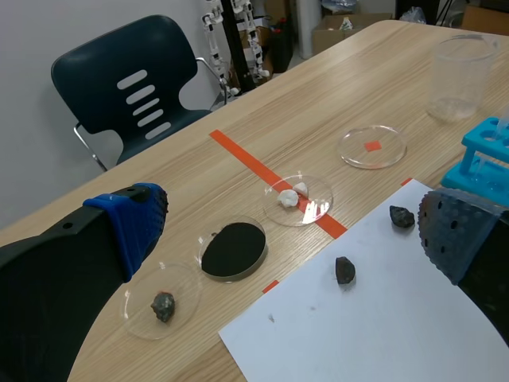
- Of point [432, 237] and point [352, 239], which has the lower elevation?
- Point [352, 239]
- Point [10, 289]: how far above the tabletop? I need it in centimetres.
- 26.1 cm
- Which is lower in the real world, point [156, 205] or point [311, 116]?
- Point [311, 116]
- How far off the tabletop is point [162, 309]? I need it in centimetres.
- 1.8 cm
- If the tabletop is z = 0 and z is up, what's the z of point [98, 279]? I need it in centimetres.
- 23.9 cm
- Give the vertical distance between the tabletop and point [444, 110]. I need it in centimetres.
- 1.7 cm
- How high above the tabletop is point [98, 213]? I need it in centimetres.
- 25.1 cm
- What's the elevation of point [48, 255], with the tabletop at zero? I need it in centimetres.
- 25.8 cm
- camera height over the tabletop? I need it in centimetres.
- 30.4 cm
